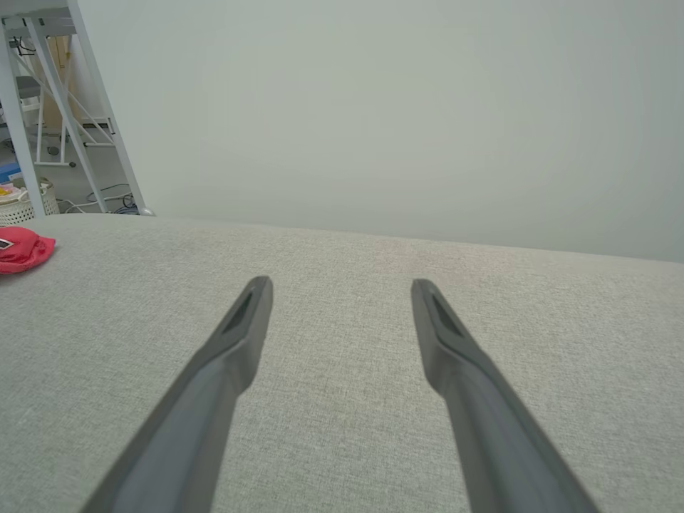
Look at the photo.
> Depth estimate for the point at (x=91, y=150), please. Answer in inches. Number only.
92.7
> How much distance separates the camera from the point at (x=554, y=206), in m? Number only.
0.593
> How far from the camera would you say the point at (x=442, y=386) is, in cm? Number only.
8.2
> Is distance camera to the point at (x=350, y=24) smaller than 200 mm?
no
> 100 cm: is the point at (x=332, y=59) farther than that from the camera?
no
